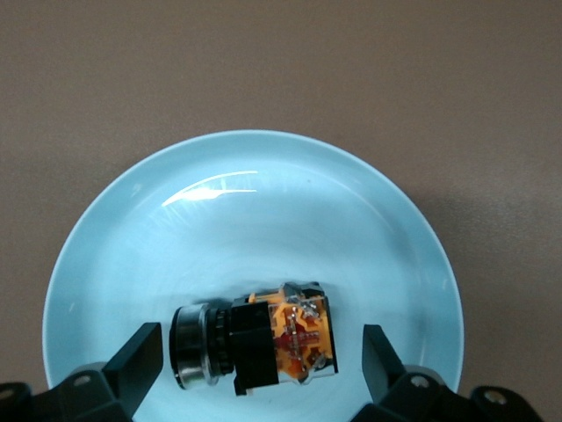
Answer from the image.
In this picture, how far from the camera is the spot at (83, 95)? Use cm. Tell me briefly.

Around 16.4 centimetres.

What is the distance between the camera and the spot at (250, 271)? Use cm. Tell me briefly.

The camera is 16.2 centimetres from the spot at (250, 271).

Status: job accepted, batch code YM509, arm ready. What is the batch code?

It's YM509.

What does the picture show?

A black, silver and orange switch-like part lies on a light blue plate between two black gripper fingers.

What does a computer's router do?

A router passes data between a computer's local network and other networks, such as the internet.

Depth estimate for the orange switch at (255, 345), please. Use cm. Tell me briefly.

13.9 centimetres, roughly.

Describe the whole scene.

A round, light blue plate sits on a plain brown surface. On it lies a part with a black body, a silvery ring at one end and a see-through orange section at the other. Two black gripper fingers reach in from the bottom corners.

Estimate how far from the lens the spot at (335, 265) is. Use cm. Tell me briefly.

Estimated at 16.1 centimetres.

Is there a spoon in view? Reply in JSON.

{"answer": "no"}

